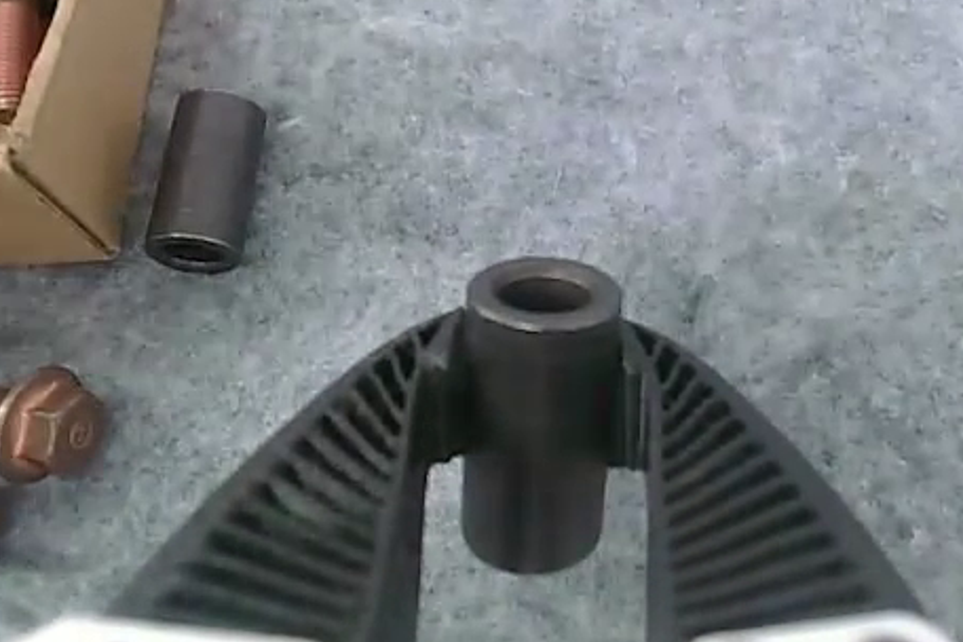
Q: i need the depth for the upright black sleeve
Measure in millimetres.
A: 121
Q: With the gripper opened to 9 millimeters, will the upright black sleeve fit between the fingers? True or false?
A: False
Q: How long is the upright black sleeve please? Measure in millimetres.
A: 42
